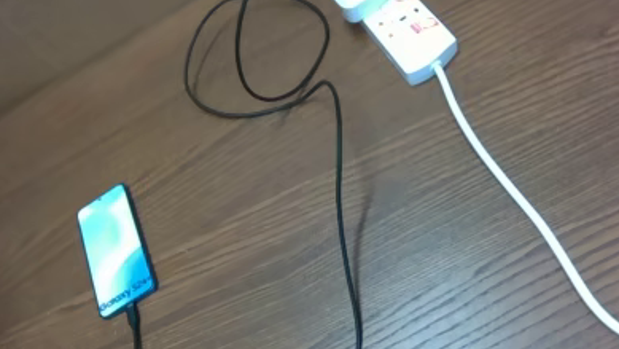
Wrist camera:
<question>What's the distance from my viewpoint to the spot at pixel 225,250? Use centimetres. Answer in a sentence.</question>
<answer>The spot at pixel 225,250 has a depth from the camera of 55 centimetres.</answer>
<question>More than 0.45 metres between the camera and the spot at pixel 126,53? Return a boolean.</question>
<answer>true</answer>
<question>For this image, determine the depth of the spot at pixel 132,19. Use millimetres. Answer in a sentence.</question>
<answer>In this image, the depth of the spot at pixel 132,19 is roughly 763 millimetres.</answer>
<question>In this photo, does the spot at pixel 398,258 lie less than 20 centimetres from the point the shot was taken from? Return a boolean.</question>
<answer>false</answer>
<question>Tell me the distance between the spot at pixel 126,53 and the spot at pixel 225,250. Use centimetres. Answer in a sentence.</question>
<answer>The estimated distance from the spot at pixel 225,250 to the spot at pixel 126,53 is 38 centimetres.</answer>
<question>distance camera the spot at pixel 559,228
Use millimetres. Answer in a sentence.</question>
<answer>The z-distance from the camera to the spot at pixel 559,228 is 448 millimetres.</answer>
